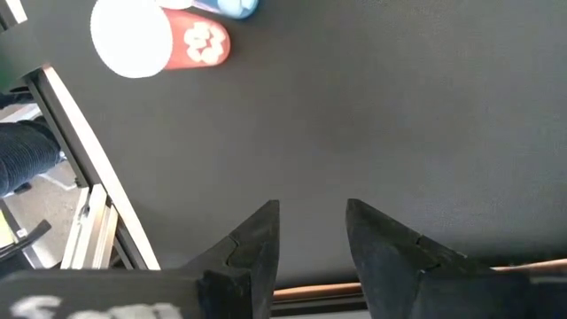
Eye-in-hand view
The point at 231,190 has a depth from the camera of 0.178 m.
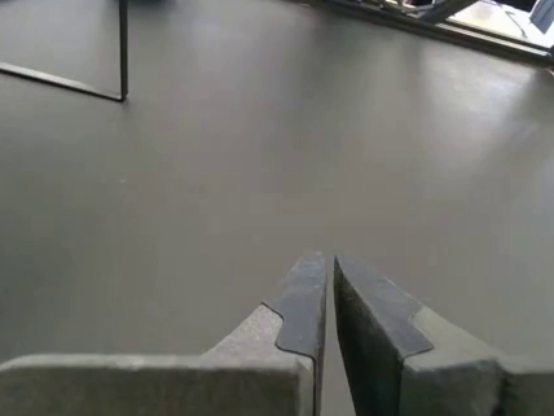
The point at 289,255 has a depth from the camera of 0.247 m.
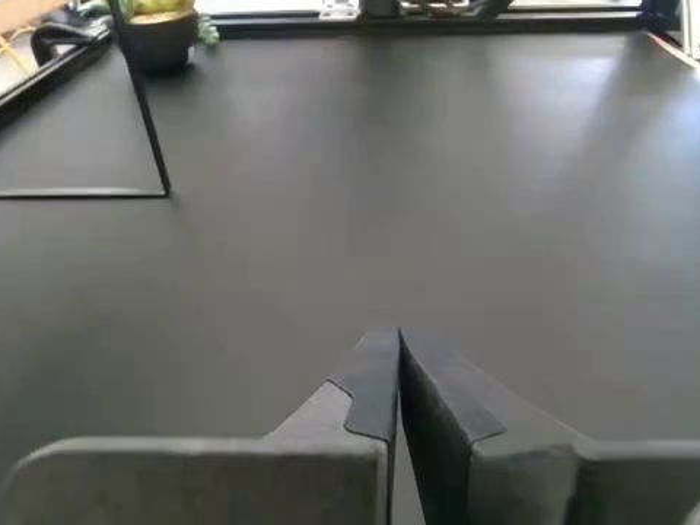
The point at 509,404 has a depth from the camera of 0.067 m.
